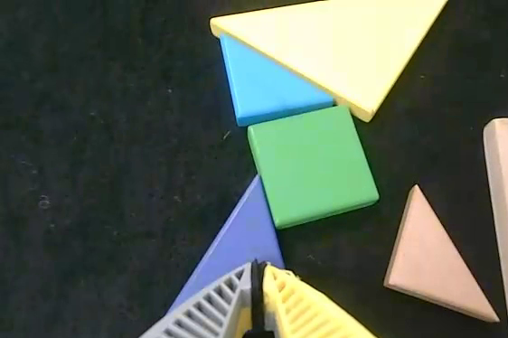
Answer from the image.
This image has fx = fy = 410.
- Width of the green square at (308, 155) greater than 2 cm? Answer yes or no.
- Yes.
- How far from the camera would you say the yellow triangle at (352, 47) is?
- ~14.8 cm.
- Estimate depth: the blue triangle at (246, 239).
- ~12.6 cm.
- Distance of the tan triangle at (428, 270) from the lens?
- ~12.7 cm.
